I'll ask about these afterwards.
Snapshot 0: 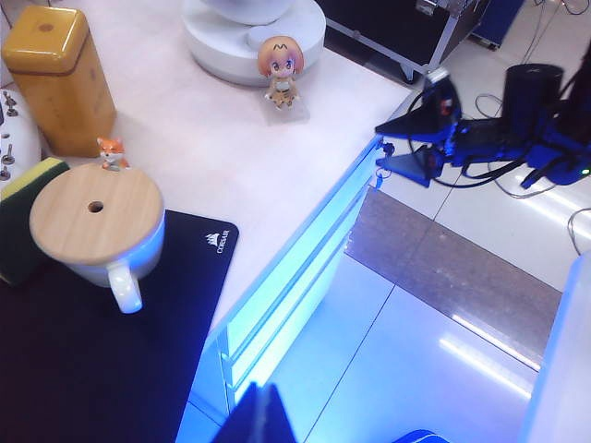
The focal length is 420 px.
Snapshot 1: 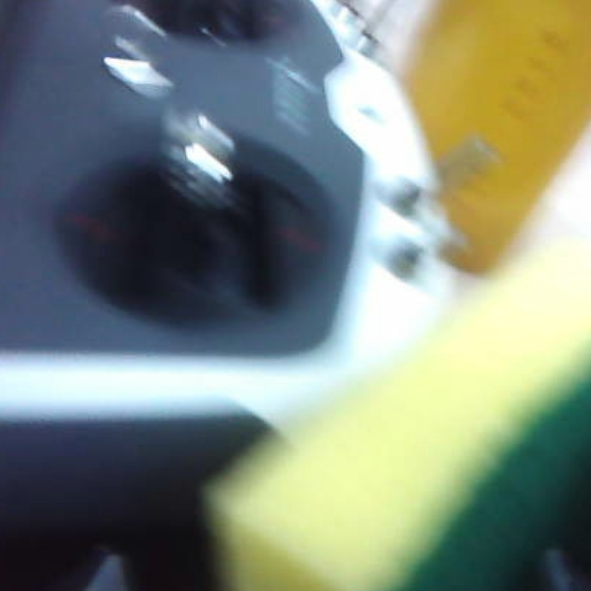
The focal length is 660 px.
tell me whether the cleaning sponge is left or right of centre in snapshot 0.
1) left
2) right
1
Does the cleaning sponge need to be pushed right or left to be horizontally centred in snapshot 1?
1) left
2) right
1
